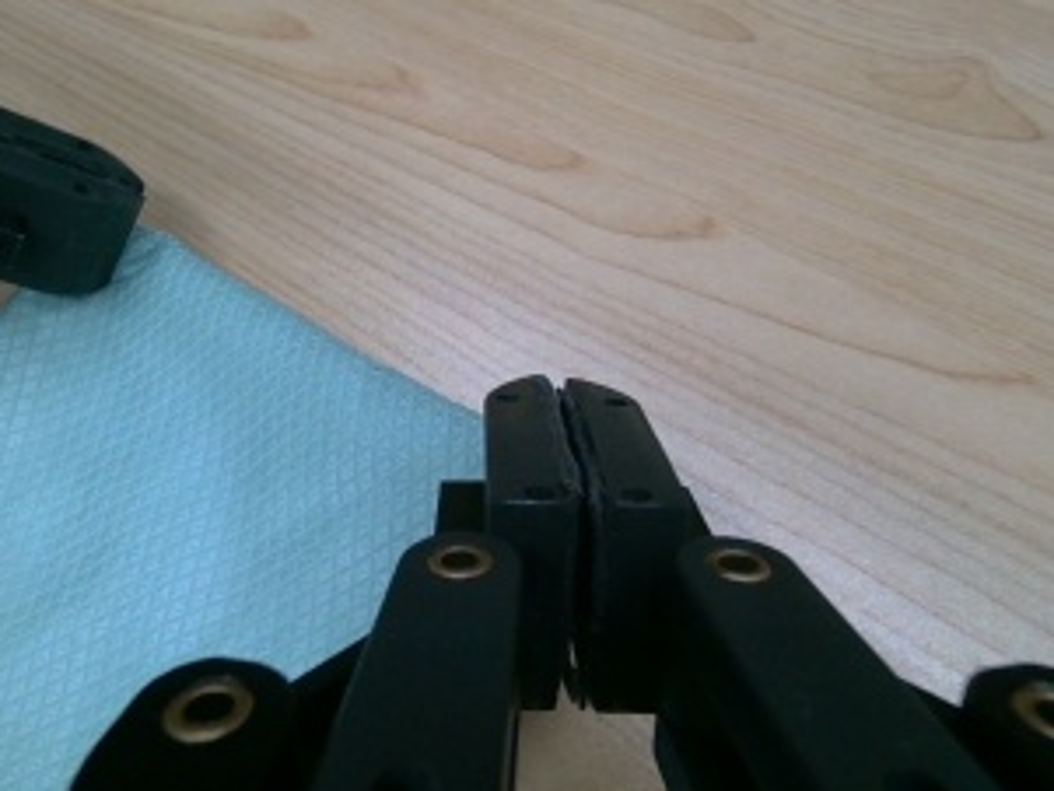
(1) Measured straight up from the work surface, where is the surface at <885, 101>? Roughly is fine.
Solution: ~0 cm
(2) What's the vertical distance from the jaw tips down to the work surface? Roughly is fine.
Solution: ~2 cm
